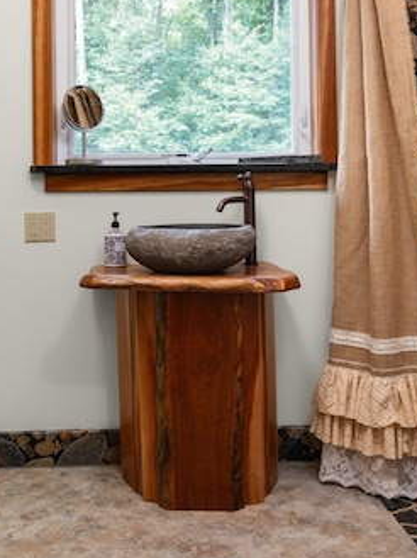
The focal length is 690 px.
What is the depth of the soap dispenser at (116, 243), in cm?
236.1
